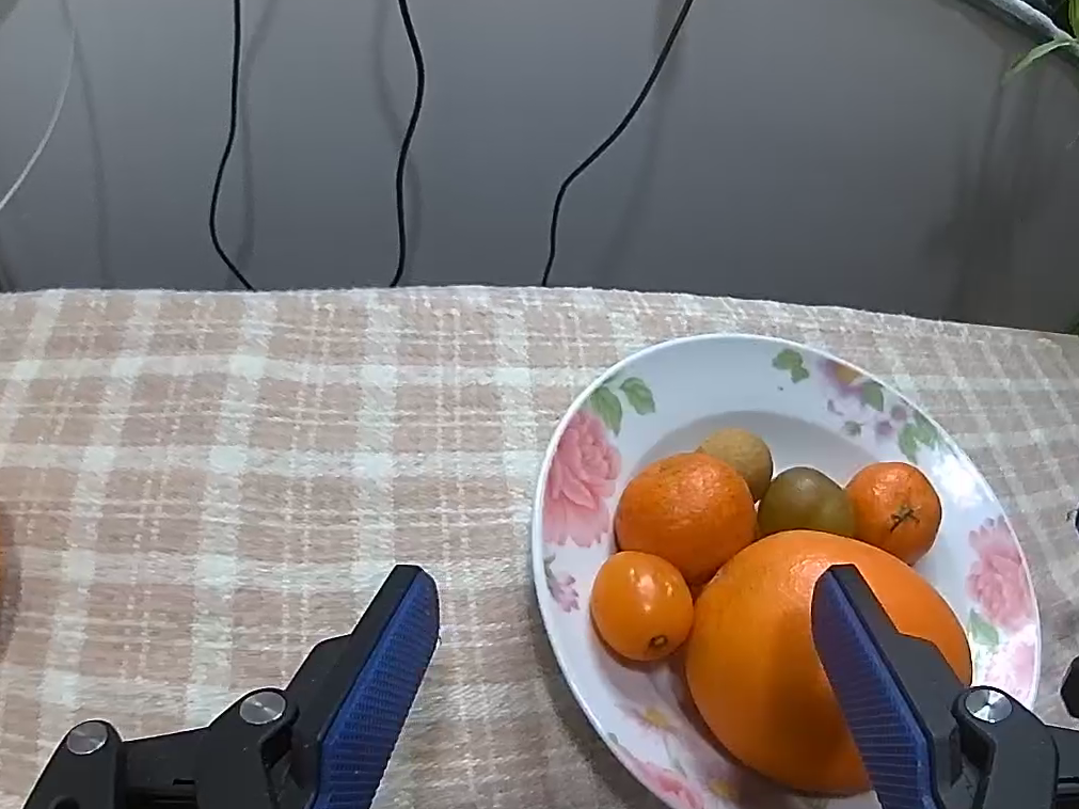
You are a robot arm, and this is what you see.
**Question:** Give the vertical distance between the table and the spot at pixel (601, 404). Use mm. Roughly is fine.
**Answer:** about 30 millimetres

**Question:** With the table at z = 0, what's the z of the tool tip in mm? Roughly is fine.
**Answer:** about 61 millimetres

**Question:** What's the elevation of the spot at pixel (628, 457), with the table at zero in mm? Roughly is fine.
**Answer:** about 21 millimetres

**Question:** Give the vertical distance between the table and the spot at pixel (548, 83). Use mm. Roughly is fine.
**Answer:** about 18 millimetres

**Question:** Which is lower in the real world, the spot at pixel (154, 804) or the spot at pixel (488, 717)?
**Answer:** the spot at pixel (488, 717)

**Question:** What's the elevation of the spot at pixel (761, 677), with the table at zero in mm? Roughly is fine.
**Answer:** about 53 millimetres

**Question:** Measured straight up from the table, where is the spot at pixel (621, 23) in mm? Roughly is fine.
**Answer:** about 66 millimetres

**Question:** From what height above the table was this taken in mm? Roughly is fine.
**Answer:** about 178 millimetres

